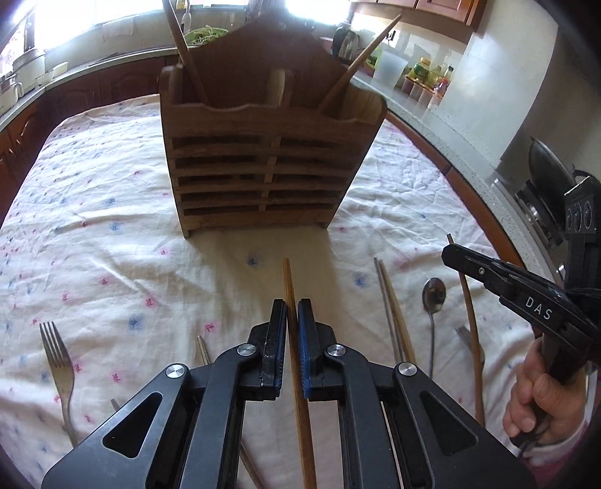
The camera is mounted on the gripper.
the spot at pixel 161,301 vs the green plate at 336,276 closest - Not in the image.
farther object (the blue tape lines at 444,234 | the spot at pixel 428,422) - Not in the image.
